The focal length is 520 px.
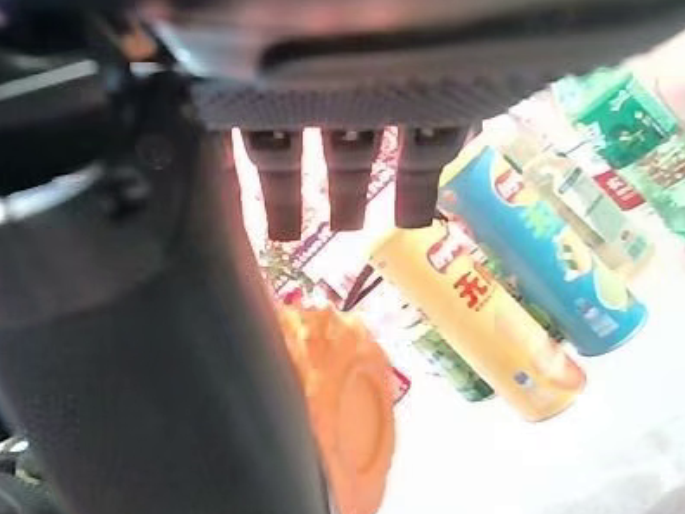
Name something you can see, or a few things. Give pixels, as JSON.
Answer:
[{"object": "orange skin", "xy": [345, 402]}]

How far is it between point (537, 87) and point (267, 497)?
65 mm

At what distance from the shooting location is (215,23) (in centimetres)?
4.8

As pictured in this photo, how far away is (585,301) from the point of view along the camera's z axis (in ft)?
1.225

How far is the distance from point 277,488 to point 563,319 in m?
0.348

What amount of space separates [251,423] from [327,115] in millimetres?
43

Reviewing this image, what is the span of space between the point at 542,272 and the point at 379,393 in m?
0.205

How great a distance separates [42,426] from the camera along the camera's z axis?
0.058m

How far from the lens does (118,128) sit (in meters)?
0.051

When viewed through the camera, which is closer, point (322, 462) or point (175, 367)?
point (175, 367)

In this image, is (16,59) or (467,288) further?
(467,288)

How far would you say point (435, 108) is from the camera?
72mm

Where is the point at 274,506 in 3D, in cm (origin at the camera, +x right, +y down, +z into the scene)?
(-1.0, 3.6, 7.3)

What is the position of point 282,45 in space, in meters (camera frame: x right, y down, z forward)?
(-0.006, -0.021, 0.052)

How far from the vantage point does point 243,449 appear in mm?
67

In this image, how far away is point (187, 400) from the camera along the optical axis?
60 mm

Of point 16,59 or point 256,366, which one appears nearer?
point 16,59

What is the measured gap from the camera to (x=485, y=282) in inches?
14.74
